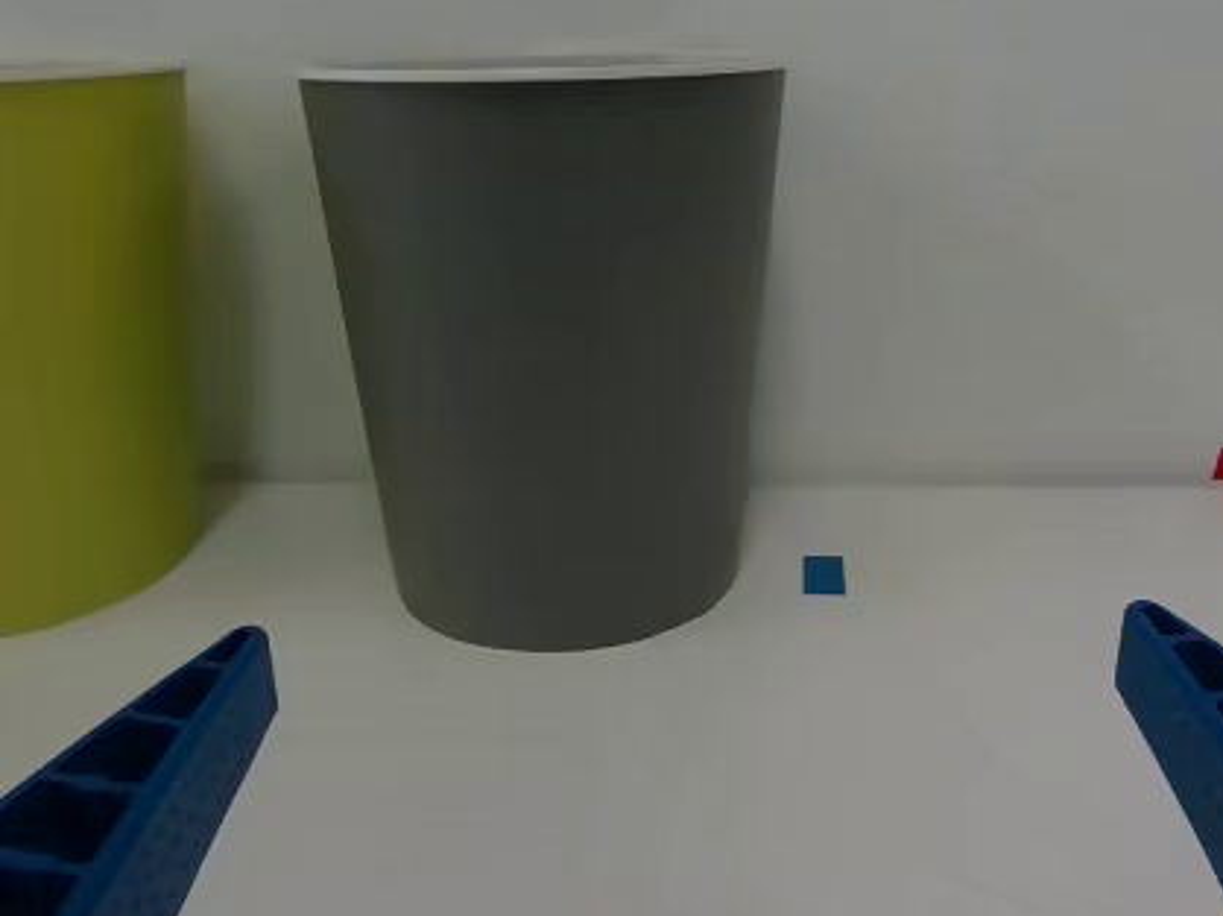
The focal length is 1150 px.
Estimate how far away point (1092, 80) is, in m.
0.561
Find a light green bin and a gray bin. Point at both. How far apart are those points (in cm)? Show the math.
Light green bin: at (83, 361), depth ≈ 46.2 cm
Gray bin: at (551, 343), depth ≈ 41.3 cm
Offset in the image plane ≈ 19.6 cm
Depth offset = 46.2 - 41.3 = 4.9 cm
Straight-line distance = √(offset in the image plane² + depth offset²) = √(19.6² + 4.9²) = 20.2 cm
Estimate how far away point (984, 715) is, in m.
0.413
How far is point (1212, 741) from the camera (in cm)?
12.0
